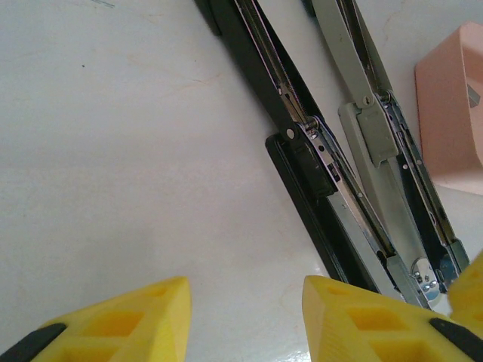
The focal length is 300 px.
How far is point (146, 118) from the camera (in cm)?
16.4
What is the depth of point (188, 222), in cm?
16.0
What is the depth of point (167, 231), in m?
0.15
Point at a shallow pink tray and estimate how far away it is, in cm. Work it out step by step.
Pixel: (450, 72)
Opposite edges: (449, 37), (449, 186)
Size in pixels = 186 - 37 = 149 px
Real size ~ 11.4 cm
Distance from the camera = focal length * real size / size in pixels = 300 * 11.4 / 149 = 23.0 cm
